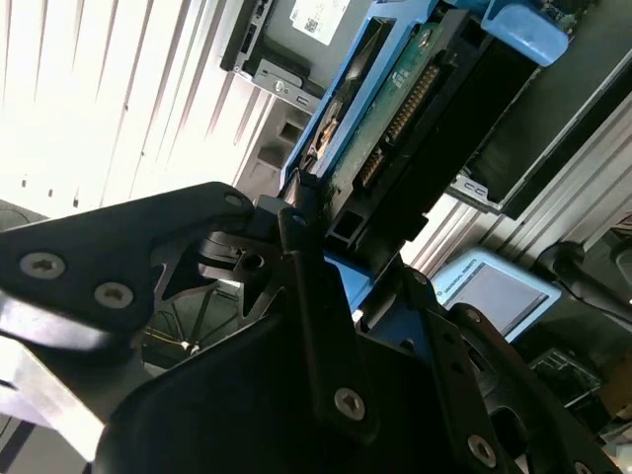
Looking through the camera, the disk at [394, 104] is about 11.7 cm away.
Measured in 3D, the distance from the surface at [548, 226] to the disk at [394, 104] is 65.4 cm.
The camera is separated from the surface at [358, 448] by 6.6 cm.
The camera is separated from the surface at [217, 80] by 53.6 cm.
